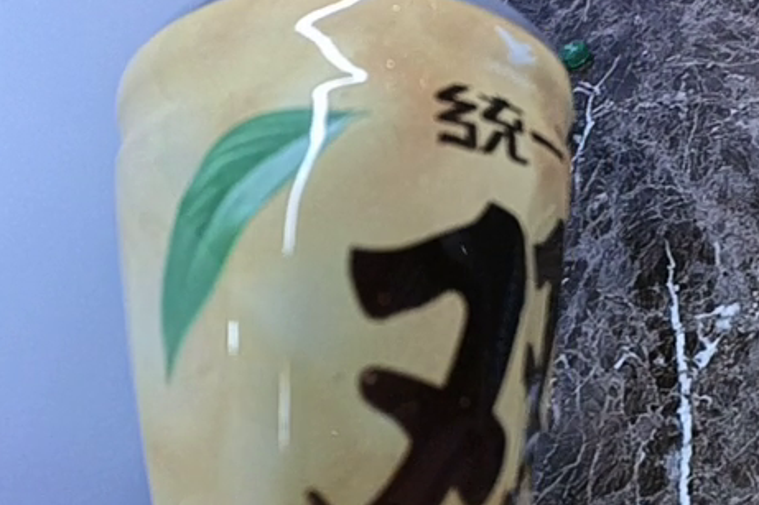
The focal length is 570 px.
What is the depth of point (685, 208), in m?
0.329
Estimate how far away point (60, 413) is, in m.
0.551
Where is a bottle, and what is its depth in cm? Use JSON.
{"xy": [344, 173], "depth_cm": 5.6}
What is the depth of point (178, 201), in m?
0.059
